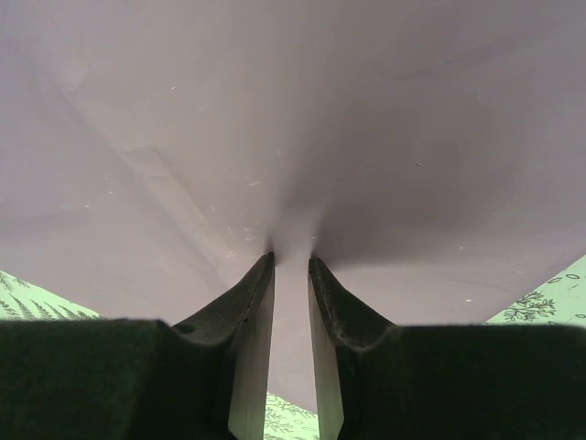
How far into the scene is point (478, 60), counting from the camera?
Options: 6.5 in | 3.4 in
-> 3.4 in
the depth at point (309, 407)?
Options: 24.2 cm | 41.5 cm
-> 24.2 cm
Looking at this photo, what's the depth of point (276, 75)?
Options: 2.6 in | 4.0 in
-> 4.0 in
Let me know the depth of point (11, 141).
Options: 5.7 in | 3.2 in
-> 5.7 in
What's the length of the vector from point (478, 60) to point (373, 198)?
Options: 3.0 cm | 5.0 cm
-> 5.0 cm
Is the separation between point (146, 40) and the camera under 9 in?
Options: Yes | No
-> Yes
